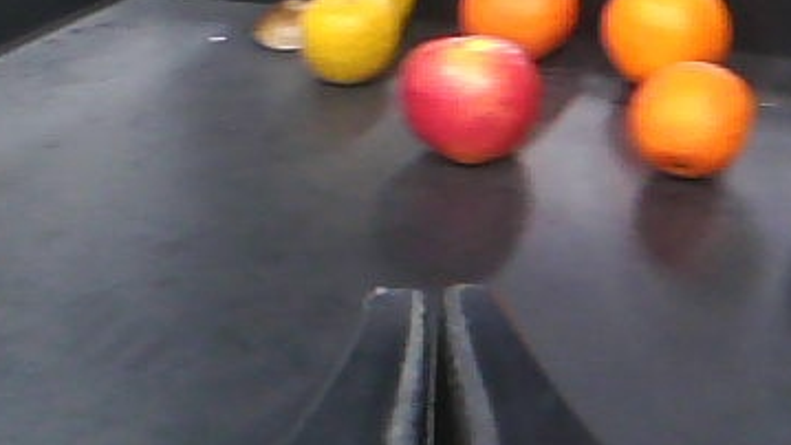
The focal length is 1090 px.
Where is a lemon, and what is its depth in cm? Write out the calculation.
Position in the image: (349, 23)
Endpoints: (305, 35), (399, 35)
Size in the image = 399 - 305 = 94 px
Actual size ≈ 8.0 cm
Depth = focal length × actual size / size in the image = 1090 × 8.0 / 94 = 92.8 cm
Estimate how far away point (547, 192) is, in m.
0.723
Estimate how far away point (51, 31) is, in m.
1.064
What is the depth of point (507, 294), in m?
0.614
